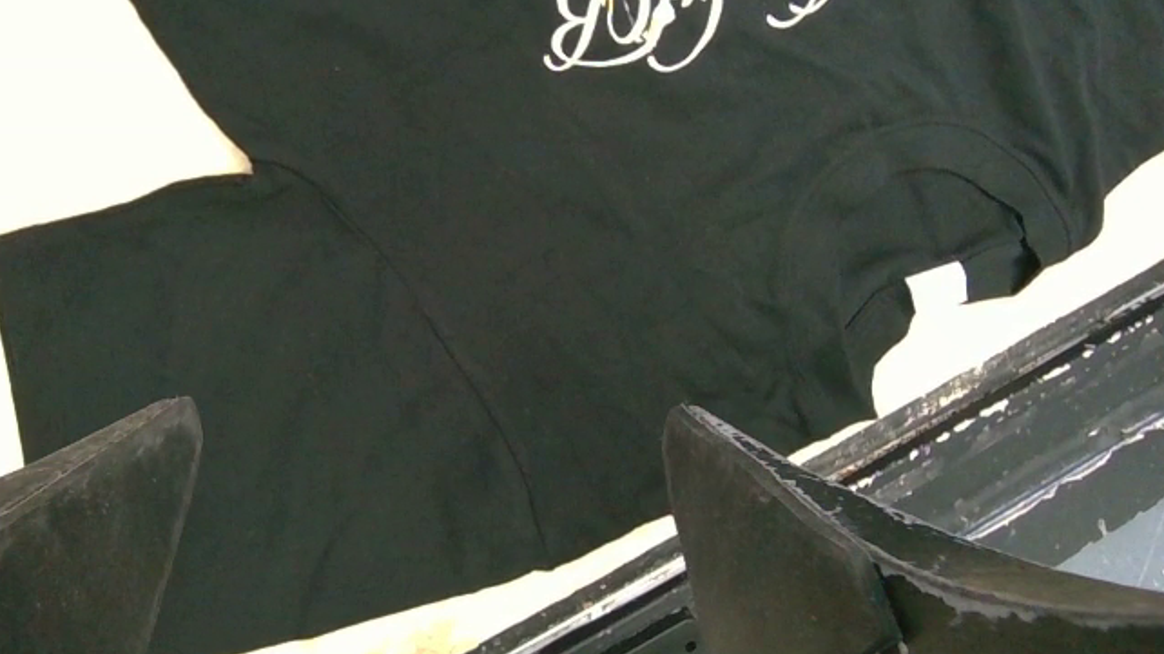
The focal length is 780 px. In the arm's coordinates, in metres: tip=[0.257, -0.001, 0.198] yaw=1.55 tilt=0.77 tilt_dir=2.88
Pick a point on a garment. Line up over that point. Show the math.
Garment: at (637, 95)
Spot straight below the gripper: (350, 306)
Error right in the picture ≈ 0.128 m
Error up in the picture ≈ 0.093 m
Picture right, in the arm's axes = (cos(yaw), sin(yaw)) = (cos(1.55), sin(1.55)) = (0.021, 1.000)
Picture up, in the arm's axes = (-sin(yaw), cos(yaw)) = (-1.000, 0.021)
Move = error right * picture right + error up * picture up = 0.128 * (0.021, 1.000) + 0.093 * (-1.000, 0.021) = (-0.090, 0.130) m
New position = tip + move = (0.257, -0.001) + (-0.090, 0.130) = (0.167, 0.129) m
Distance to move = sqrt((-0.090)^2 + 0.130^2) = 0.158 m
Lined up to begin with (within 0.02 m)? 0.158 >= 0.02, so no
